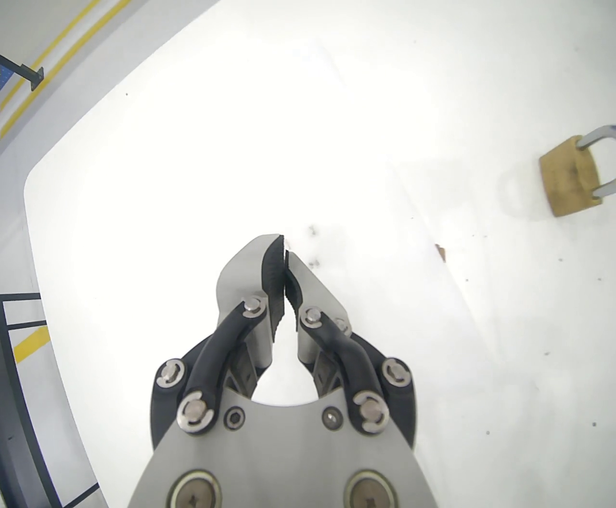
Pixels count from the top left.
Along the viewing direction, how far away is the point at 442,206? about 167 mm
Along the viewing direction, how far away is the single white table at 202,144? about 224 mm
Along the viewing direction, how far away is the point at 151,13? about 1091 mm
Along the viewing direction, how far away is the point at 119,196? about 248 mm
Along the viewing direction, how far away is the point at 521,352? about 148 mm
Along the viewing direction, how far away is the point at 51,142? about 1286 mm
